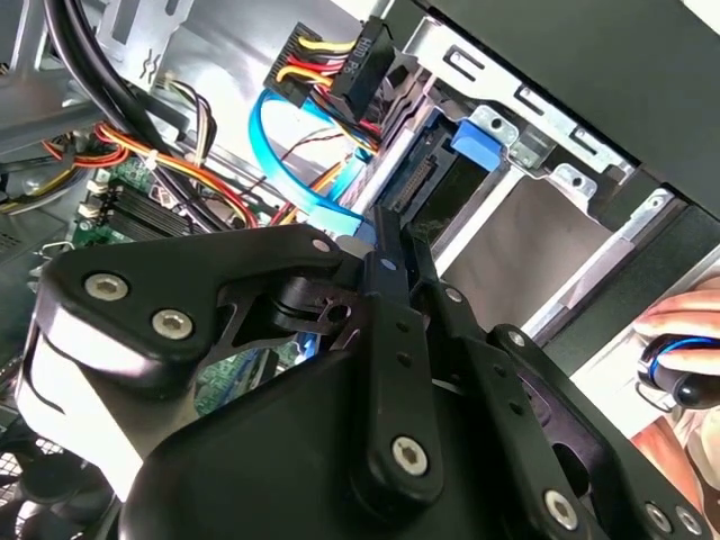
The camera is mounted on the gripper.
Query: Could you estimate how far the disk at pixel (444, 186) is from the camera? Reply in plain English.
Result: In camera coordinates, the disk at pixel (444, 186) has a depth of 161 mm.
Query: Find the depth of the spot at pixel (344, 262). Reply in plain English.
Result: The camera sees the spot at pixel (344, 262) at a depth of 118 mm.
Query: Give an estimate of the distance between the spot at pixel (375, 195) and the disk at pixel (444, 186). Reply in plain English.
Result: Measured point to point, the spot at pixel (375, 195) and the disk at pixel (444, 186) are 27 mm apart.
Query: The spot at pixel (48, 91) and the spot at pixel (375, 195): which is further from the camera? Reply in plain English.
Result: Between the spot at pixel (48, 91) and the spot at pixel (375, 195), the more distant from the lens is the spot at pixel (48, 91).
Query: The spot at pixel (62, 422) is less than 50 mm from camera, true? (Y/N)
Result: N
